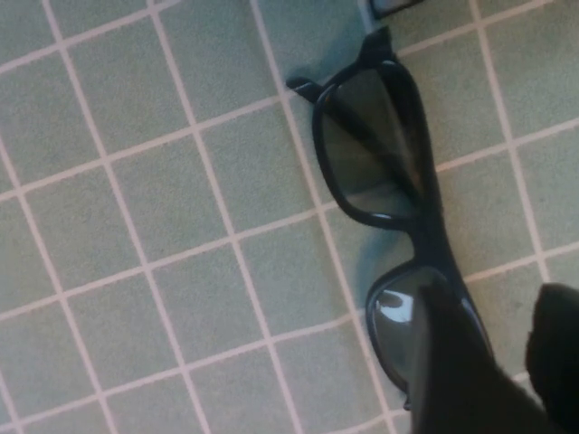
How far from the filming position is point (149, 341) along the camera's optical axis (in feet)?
0.833

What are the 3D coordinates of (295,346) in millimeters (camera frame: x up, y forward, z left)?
(-54, 251, -3)

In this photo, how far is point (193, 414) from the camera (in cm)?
25.8

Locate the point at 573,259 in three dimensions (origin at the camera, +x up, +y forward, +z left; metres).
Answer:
(-0.013, 0.240, -0.124)

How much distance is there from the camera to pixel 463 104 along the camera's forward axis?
0.234 m

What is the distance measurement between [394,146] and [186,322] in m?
0.122

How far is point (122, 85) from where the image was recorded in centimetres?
24.0

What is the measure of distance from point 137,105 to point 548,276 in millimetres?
194

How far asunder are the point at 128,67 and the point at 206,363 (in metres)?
0.137

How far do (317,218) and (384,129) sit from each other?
48 mm

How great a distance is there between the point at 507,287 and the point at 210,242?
5.22 inches

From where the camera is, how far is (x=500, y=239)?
0.240 metres

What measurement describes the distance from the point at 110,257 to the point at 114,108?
6.6 centimetres

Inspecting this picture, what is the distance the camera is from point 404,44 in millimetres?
232

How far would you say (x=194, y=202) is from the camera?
24.5 centimetres

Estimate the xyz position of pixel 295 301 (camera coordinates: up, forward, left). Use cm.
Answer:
(-3.3, 24.9, -0.3)

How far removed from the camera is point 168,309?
0.252 meters

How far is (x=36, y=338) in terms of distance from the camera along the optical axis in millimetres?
257
